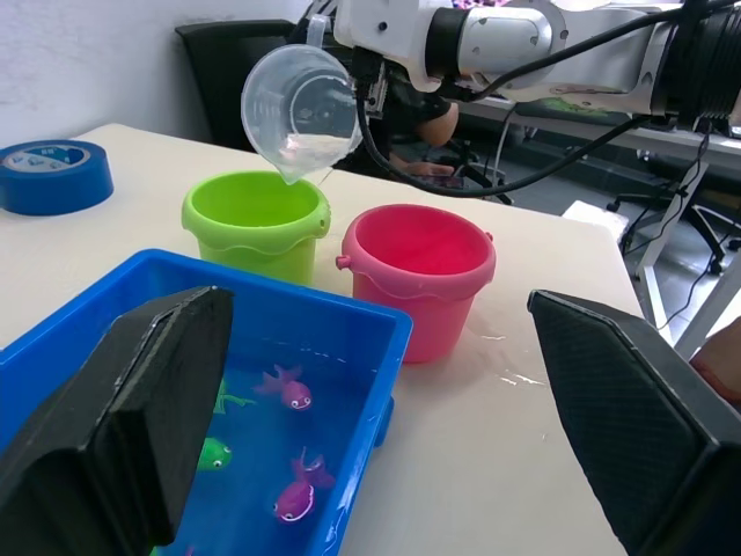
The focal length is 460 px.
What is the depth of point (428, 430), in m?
0.309
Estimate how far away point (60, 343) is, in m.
0.262
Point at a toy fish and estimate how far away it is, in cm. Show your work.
Pixel: (294, 393)
Edge pixels: (281, 398), (296, 366)
Size in pixels = √((296 - 281)² + (398 - 366)²) = 35 px
True size ≈ 2.4 cm
Depth = focal length · true size / size in pixels = 460 · 2.4 / 35 = 31.5 cm
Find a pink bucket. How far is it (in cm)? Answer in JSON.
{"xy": [420, 261], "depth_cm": 37.3}
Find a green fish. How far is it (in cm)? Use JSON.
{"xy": [214, 458], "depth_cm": 25.4}
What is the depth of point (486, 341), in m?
0.395
